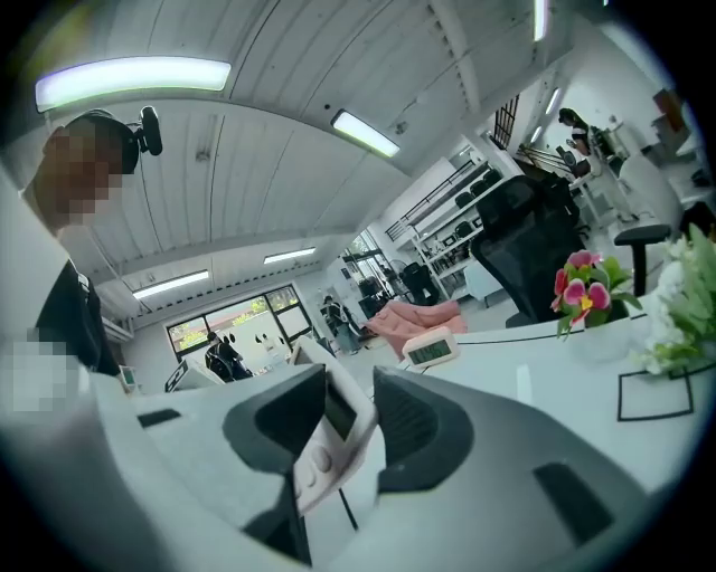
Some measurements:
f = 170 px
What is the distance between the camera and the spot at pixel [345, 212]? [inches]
136.0
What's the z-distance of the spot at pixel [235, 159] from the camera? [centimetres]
127.8
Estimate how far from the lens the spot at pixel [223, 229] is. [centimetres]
202.8
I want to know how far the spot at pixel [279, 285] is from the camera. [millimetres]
4461
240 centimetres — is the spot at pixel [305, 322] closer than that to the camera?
nope
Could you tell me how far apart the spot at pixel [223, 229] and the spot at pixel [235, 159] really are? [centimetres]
110.4
